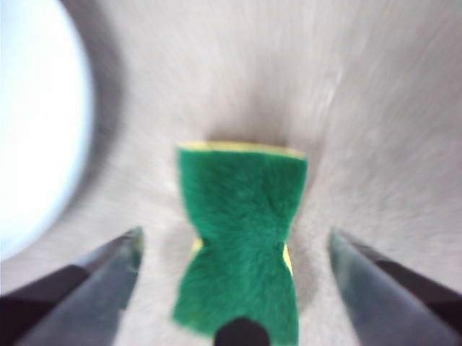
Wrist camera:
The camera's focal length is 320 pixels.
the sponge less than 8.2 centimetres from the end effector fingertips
yes
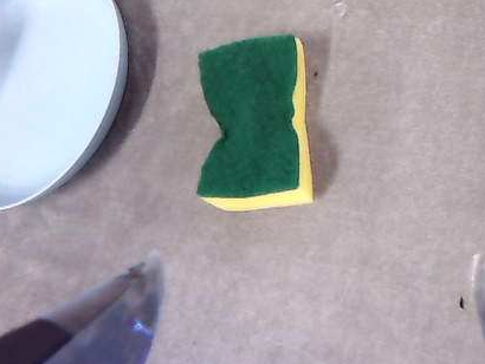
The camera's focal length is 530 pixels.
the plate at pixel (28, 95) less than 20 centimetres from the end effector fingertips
no
